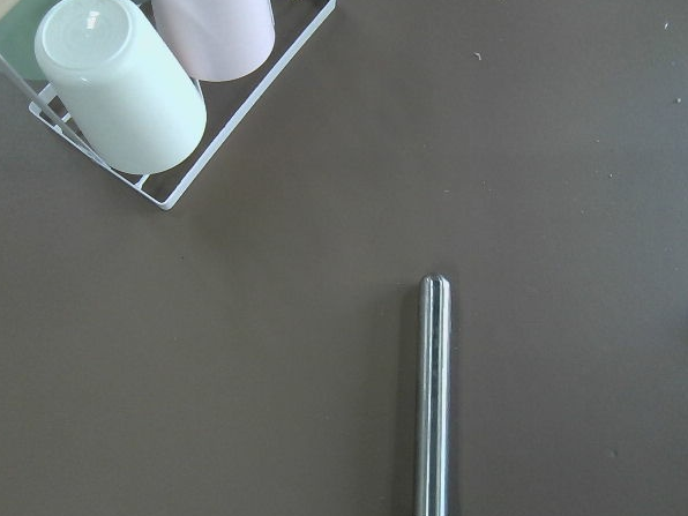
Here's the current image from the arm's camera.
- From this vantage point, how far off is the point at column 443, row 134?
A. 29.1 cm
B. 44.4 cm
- B.
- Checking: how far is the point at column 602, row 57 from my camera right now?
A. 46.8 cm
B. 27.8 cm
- A.
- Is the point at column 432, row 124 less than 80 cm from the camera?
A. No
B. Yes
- B.
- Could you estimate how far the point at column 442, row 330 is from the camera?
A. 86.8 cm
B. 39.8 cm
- B.
